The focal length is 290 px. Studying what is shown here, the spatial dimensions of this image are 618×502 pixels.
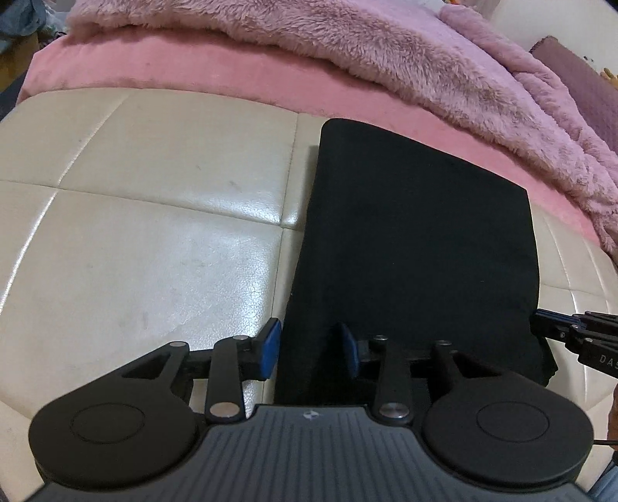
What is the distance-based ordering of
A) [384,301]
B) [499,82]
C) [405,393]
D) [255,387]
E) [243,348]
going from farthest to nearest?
[499,82]
[384,301]
[255,387]
[243,348]
[405,393]

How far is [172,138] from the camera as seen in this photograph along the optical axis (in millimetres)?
226

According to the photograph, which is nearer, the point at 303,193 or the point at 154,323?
the point at 154,323

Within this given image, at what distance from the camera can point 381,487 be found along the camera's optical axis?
0.037m

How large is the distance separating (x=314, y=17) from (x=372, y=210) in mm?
256

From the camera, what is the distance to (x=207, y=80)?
270 mm

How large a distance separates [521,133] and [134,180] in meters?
0.509

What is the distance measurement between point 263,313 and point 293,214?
0.261 feet

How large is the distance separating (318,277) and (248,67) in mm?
269

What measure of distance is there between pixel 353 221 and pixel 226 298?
9.9 centimetres

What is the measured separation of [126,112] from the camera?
9.03 inches

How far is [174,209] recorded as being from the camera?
18.9cm

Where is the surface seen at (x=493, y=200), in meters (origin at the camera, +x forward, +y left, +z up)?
(0.241, -0.180, 0.054)

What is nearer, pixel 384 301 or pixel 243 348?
pixel 243 348

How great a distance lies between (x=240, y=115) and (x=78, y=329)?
240mm

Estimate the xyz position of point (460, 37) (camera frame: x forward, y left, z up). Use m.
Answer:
(0.928, -0.708, 1.042)

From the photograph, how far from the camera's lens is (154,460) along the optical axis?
0.038 metres

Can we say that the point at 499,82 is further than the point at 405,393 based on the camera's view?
Yes

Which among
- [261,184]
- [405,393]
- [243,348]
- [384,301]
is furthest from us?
[261,184]

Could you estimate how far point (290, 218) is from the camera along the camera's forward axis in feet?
0.692

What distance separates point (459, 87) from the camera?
0.304 m

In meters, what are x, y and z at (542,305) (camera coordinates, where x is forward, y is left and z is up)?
(0.241, -0.258, -0.056)

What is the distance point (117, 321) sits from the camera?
142mm
